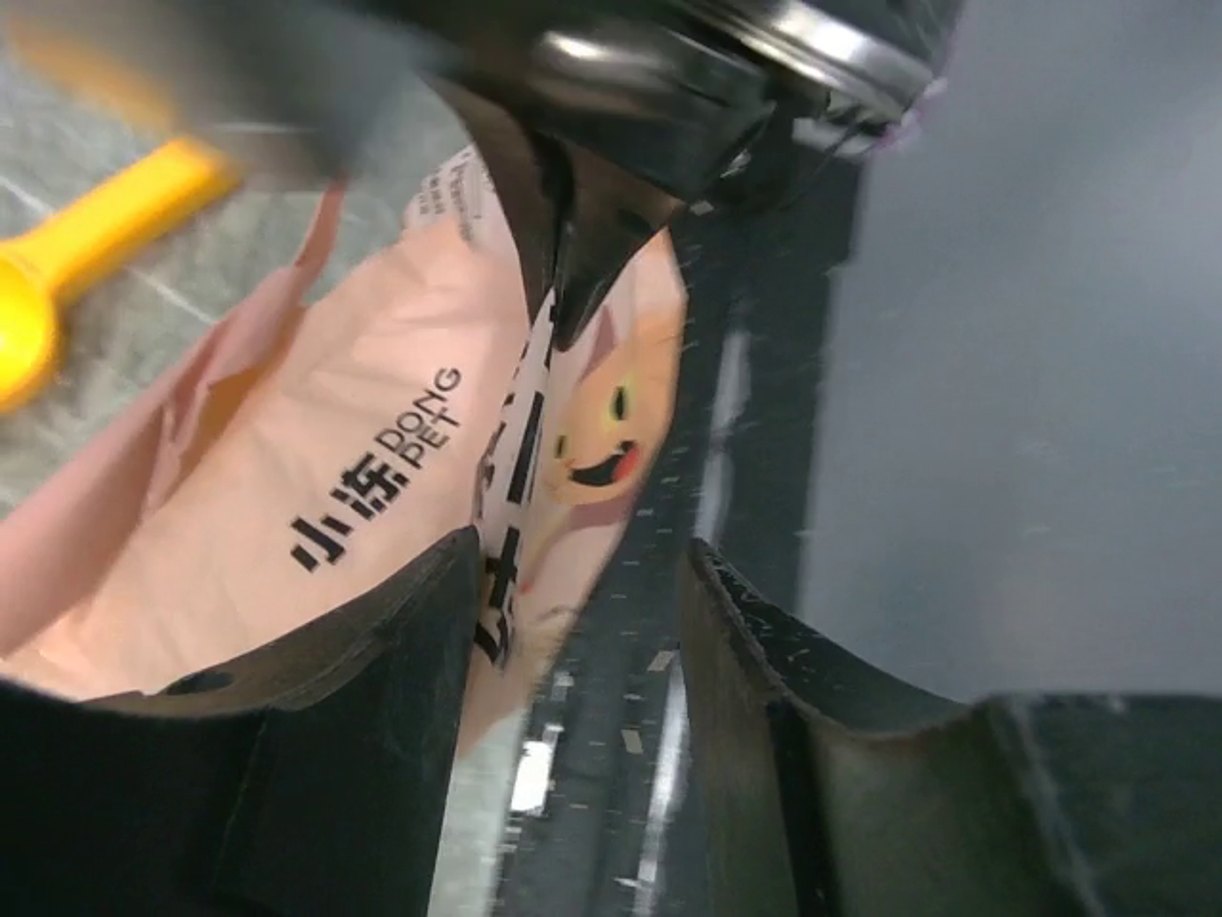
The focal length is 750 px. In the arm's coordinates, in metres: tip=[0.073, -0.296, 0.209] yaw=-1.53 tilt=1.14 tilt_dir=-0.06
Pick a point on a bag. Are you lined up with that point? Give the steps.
Bag: pixel (325, 438)
Going straight down, the gripper lands at: (518, 593)
Error right in the image ≈ -0.057 m
Error up in the image ≈ 0.031 m
Image right, in the arm's axes = (cos(yaw), sin(yaw)) = (cos(-1.53), sin(-1.53)) = (0.041, -0.999)
Image up, in the arm's axes = (-sin(yaw), cos(yaw)) = (0.999, 0.041)
Move = error right · image right + error up · image up = -0.057 · (0.041, -0.999) + 0.031 · (0.999, 0.041) = (0.029, 0.058) m
Target = tip + move = (0.073, -0.296) + (0.029, 0.058) = (0.102, -0.238) m
Length of the move = √(0.029² + 0.058²) = 0.065 m
Lined up (within 0.02 m)? 0.065 ≥ 0.02, so no
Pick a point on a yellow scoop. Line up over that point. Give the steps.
Yellow scoop: pixel (52, 262)
Going straight down, the gripper lands at: (518, 593)
Error right in the image ≈ -0.179 m
Error up in the image ≈ 0.120 m
Image right, in the arm's axes = (cos(yaw), sin(yaw)) = (cos(-1.53), sin(-1.53)) = (0.041, -0.999)
Image up, in the arm's axes = (-sin(yaw), cos(yaw)) = (0.999, 0.041)
Move = error right · image right + error up · image up = -0.179 · (0.041, -0.999) + 0.120 · (0.999, 0.041) = (0.113, 0.184) m
Target = tip + move = (0.073, -0.296) + (0.113, 0.184) = (0.186, -0.112) m
Length of the move = √(0.113² + 0.184²) = 0.216 m
Lined up to begin with (within 0.02 m)? 0.216 ≥ 0.02, so no
